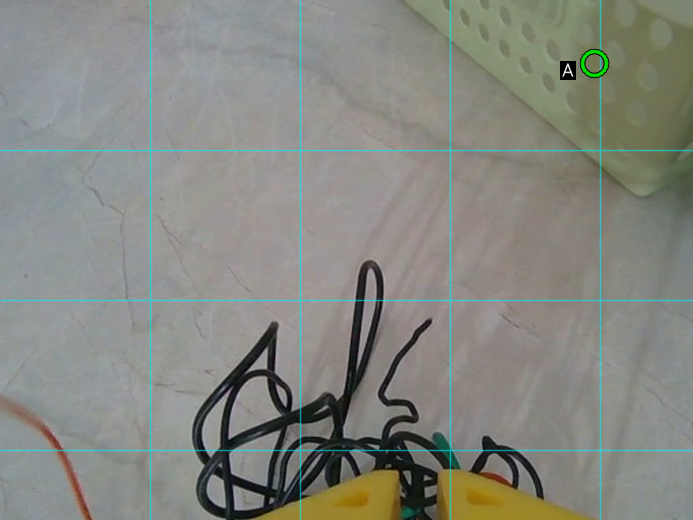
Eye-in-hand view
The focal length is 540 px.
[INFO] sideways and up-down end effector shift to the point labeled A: 0.063 meters to the right, 0.063 meters up
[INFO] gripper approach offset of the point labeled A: 0.139 meters
